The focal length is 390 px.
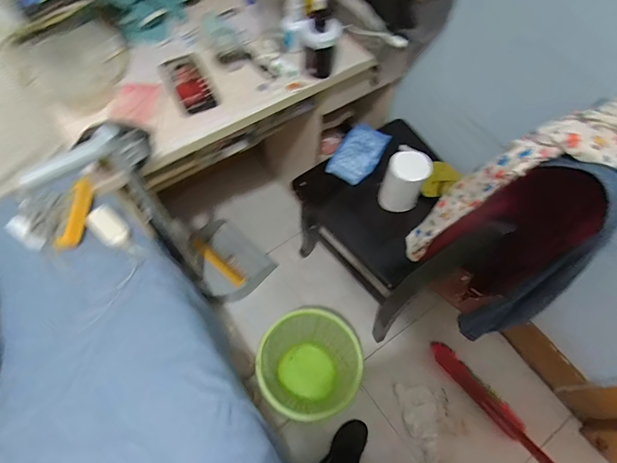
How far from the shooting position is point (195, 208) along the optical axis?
69.36 inches

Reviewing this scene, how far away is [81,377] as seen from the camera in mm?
817

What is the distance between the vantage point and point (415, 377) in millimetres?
1307

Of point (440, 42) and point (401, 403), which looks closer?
point (440, 42)

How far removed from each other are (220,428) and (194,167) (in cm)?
54.3

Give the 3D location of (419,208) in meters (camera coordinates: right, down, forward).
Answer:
(0.304, -0.062, 1.059)

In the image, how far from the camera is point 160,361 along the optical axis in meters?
0.839

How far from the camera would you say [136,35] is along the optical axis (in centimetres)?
85.4

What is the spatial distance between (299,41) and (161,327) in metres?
0.689

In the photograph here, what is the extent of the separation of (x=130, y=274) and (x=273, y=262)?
61.6 centimetres

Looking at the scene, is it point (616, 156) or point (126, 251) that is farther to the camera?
point (126, 251)

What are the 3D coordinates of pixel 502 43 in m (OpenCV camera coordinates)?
(0.427, -0.413, 0.849)

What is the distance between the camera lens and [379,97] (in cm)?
123.5

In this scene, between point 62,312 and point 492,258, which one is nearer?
point 492,258

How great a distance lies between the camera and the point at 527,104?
40.19 inches

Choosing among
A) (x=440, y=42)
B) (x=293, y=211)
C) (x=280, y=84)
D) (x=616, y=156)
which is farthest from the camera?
(x=293, y=211)

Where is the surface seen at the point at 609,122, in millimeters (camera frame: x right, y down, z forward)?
(409, -149, 525)

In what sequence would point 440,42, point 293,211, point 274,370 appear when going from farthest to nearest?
point 293,211, point 274,370, point 440,42

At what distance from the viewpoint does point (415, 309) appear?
1.253m

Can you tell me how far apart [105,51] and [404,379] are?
1.238 metres

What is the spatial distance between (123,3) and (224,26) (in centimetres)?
21.0

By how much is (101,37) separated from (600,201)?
923 millimetres

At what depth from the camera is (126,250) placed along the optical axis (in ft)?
3.076
